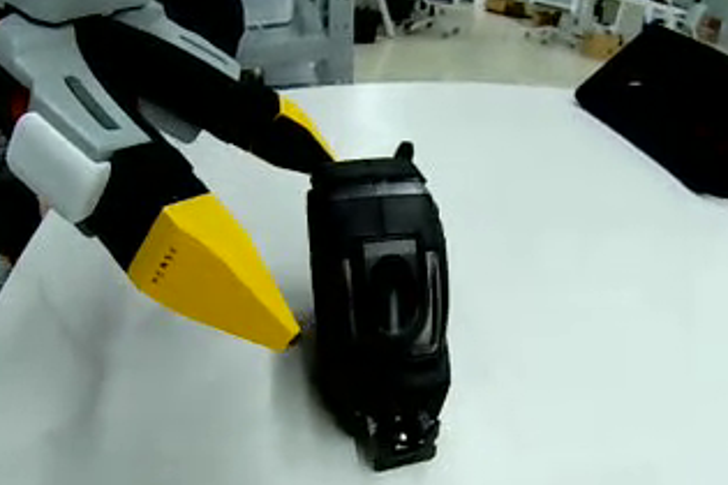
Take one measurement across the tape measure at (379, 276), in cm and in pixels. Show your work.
Real size ≈ 11.4 cm
Opposite edges: (372, 160), (391, 466)
Size in pixels = √((391 - 372)² + (466 - 160)²) = 307 px
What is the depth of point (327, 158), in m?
0.22
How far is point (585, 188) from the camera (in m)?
0.36
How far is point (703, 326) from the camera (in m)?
0.25
